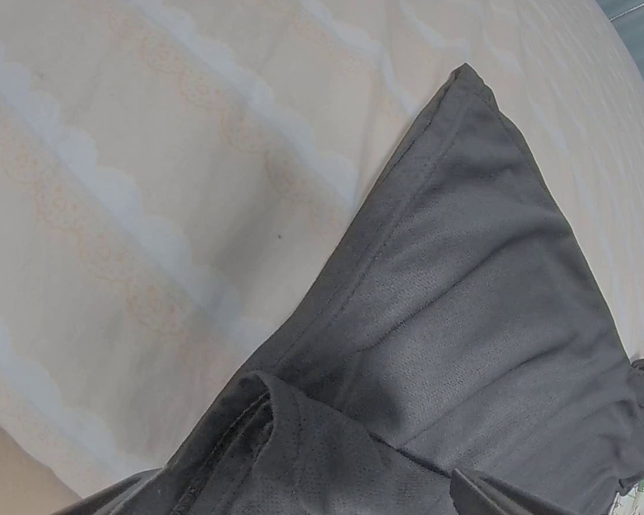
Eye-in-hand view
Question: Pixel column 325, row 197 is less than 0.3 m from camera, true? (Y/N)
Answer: Y

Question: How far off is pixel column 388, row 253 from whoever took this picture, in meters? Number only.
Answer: 0.135

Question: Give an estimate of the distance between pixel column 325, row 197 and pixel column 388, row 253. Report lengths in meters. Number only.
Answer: 0.037

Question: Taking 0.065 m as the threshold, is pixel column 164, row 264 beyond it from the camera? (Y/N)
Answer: Y

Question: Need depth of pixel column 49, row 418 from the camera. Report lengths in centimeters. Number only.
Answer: 8.2

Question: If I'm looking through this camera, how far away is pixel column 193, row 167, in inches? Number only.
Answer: 4.7

